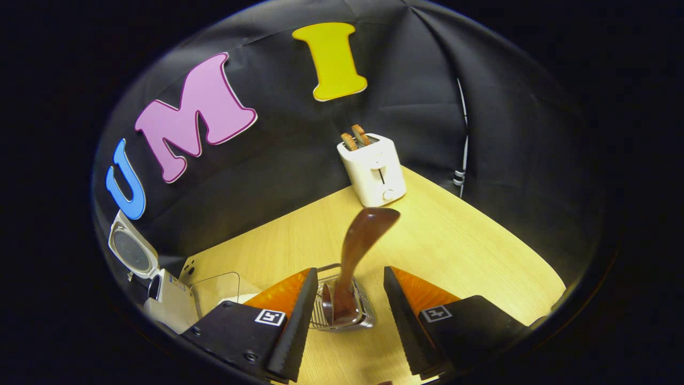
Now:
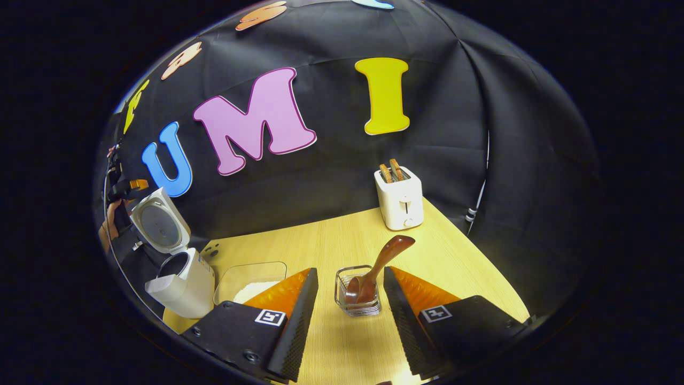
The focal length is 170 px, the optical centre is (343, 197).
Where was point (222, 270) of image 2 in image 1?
[198, 287]
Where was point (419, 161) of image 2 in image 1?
[388, 124]
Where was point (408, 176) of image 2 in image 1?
[376, 140]
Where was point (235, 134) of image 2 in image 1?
[171, 134]
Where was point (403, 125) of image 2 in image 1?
[359, 86]
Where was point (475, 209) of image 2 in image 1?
[463, 171]
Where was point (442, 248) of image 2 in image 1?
[439, 221]
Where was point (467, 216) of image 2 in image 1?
[455, 180]
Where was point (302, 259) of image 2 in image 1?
[270, 263]
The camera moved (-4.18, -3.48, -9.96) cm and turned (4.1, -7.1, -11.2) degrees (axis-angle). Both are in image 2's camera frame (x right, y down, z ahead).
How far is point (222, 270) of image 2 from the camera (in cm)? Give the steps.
Match in image 1: (198, 287)
Lens distortion: too large to triangulate
Depth: about 49.3 cm
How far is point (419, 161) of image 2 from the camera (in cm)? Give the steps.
Match in image 1: (388, 124)
Lens distortion: too large to triangulate
Depth: about 56.9 cm
